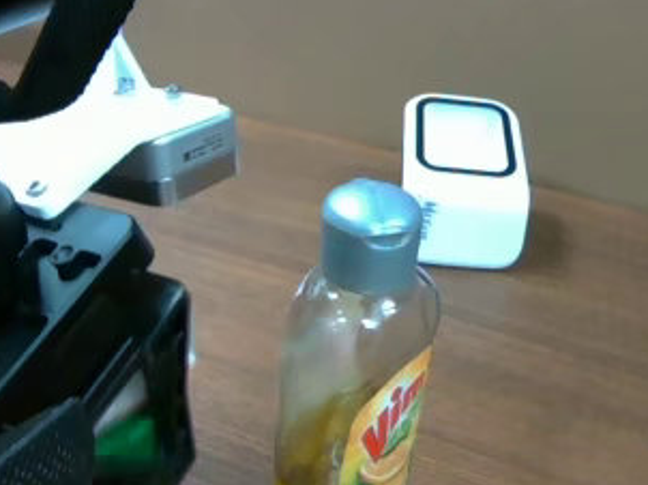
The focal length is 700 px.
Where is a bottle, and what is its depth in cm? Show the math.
Pixel: (365, 303)
Edges: (282, 370), (424, 393)
Span in pixels = sqrt((424 - 282)^2 + (393 - 370)^2) = 144 px
True span: about 4.6 cm
Distance from the camera = focal length * true span / span in pixels = 700 * 4.6 / 144 = 22.4 cm
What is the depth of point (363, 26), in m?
0.63
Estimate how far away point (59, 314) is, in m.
0.16
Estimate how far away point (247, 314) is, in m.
0.41
